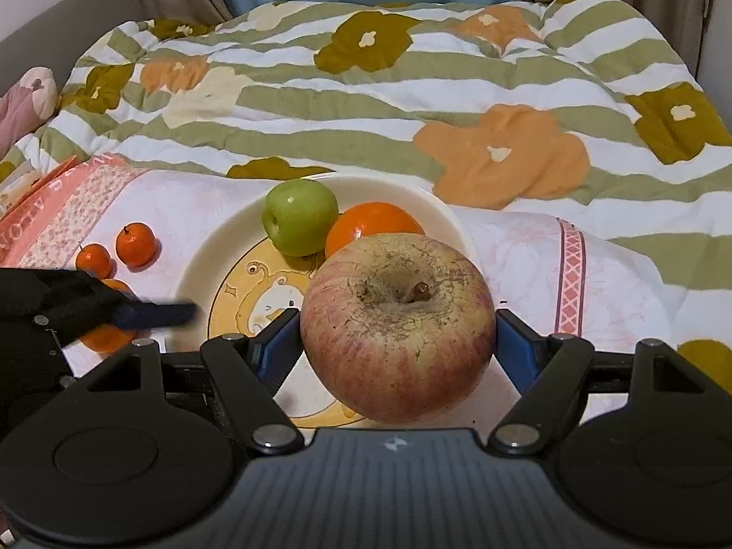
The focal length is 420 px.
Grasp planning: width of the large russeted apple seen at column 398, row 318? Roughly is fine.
59 millimeters

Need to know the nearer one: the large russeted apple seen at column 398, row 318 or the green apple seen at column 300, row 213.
The large russeted apple

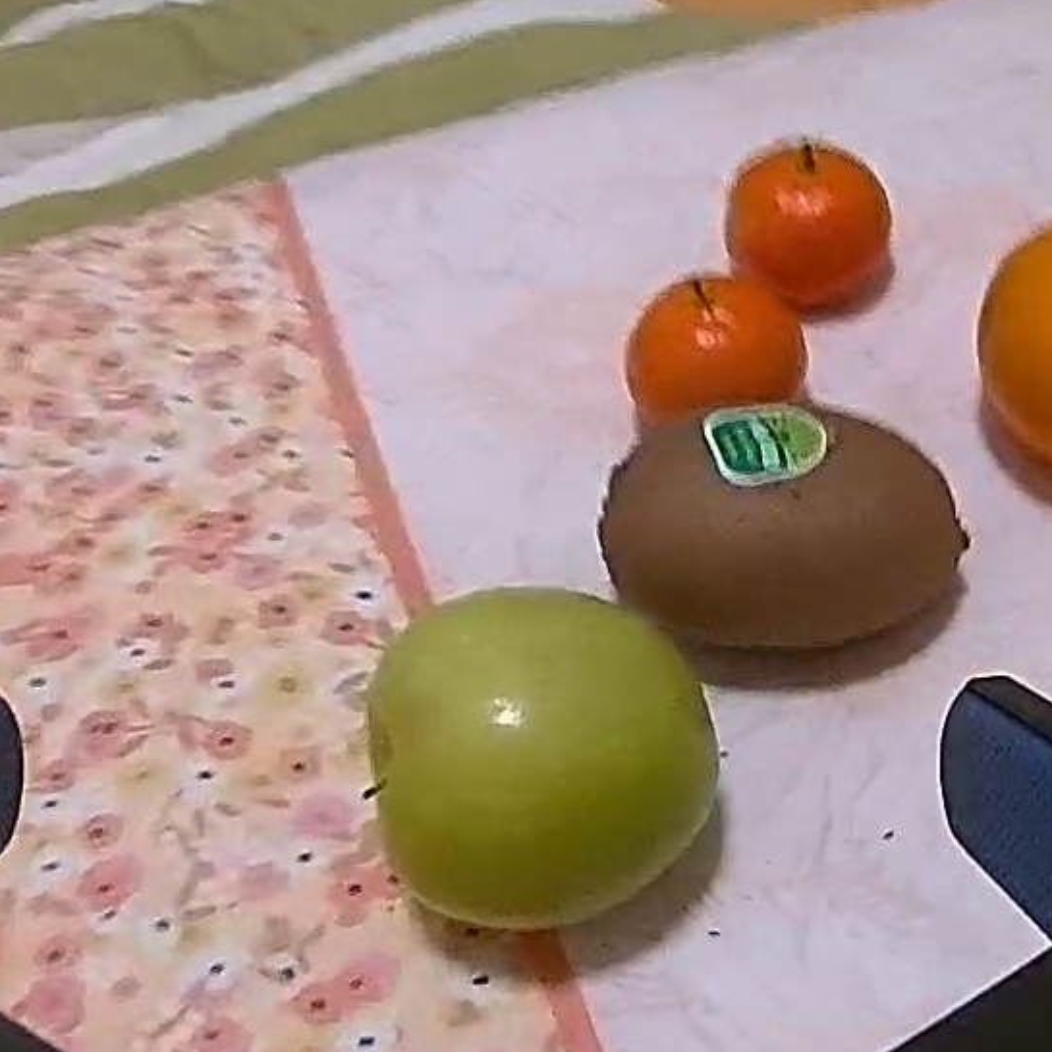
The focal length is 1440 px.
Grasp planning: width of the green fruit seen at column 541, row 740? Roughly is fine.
54 millimeters

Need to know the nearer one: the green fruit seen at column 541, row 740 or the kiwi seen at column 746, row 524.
The green fruit

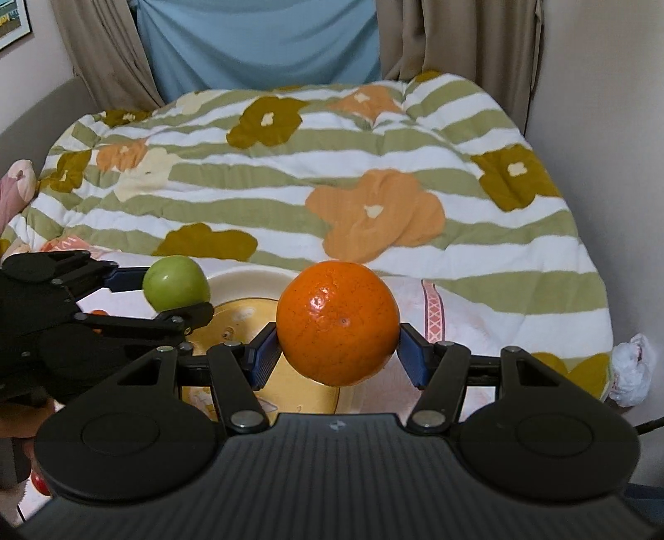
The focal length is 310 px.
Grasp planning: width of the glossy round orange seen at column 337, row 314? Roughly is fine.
53 millimeters

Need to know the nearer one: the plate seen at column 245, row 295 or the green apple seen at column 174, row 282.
The green apple

